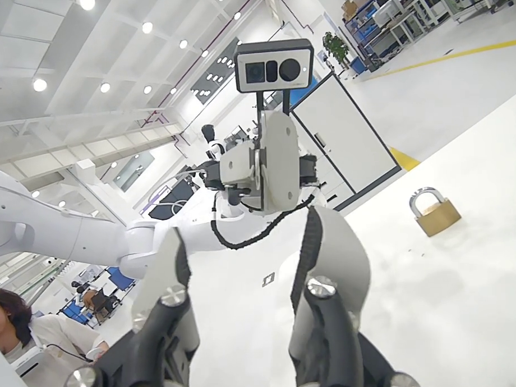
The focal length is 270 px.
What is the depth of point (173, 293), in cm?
9.0
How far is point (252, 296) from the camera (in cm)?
244.0
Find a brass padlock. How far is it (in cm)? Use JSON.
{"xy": [442, 213], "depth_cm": 33.2}
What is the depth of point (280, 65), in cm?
22.0
